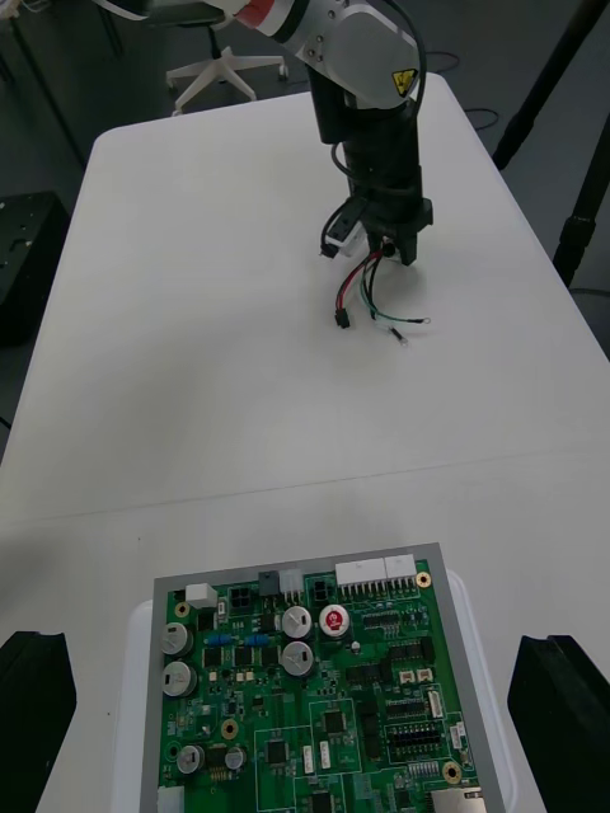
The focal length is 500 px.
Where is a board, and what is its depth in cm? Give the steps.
Location: (375, 701)
Endpoints: (164, 697), (455, 684)
Apparent size = √((455 - 164)² + (697 - 684)²) = 291 px
Physical size ≈ 17.3 cm
Distance = focal length · physical size / apparent size = 500 · 17.3 / 291 = 29.7 cm
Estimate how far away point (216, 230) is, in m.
0.794
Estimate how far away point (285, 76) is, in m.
2.801
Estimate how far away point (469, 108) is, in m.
2.463
